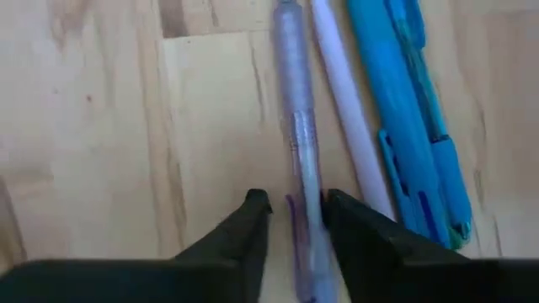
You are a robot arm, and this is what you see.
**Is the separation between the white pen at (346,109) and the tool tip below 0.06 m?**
Yes

